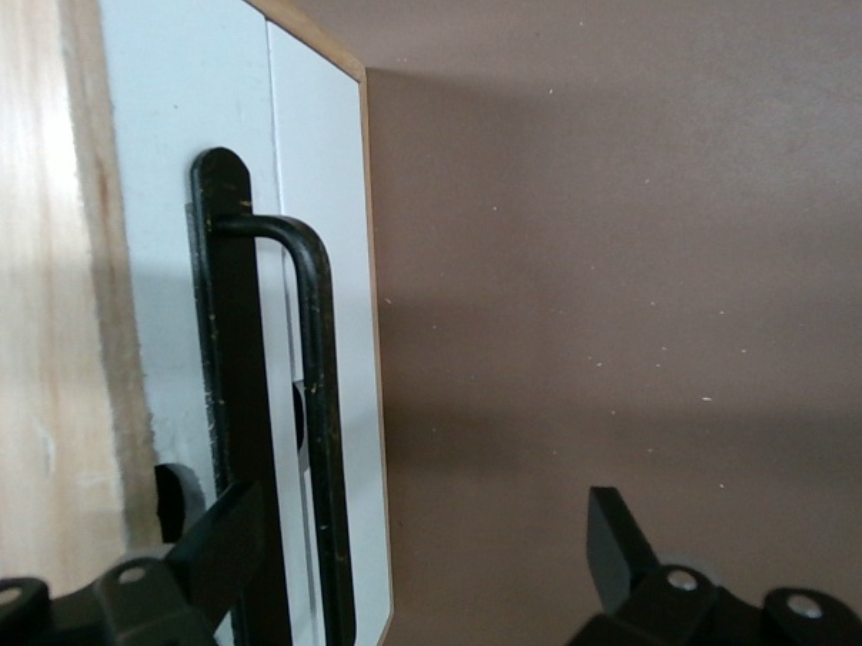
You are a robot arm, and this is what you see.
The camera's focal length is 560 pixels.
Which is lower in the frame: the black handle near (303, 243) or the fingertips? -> The fingertips
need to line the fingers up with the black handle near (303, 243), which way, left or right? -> Left
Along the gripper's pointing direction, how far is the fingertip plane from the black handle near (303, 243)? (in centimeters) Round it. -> 1 cm
